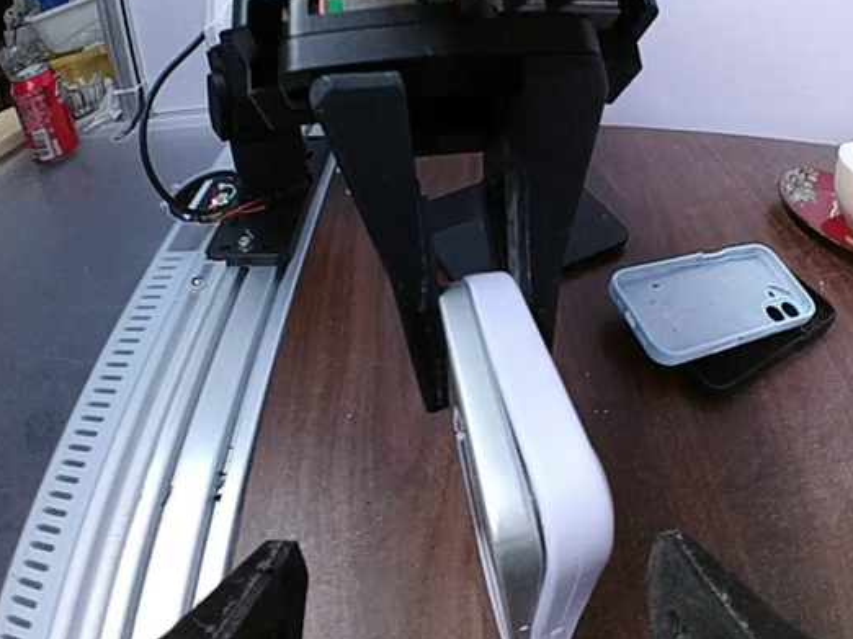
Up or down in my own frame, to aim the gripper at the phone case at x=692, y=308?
down
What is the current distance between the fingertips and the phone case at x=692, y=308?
294 mm
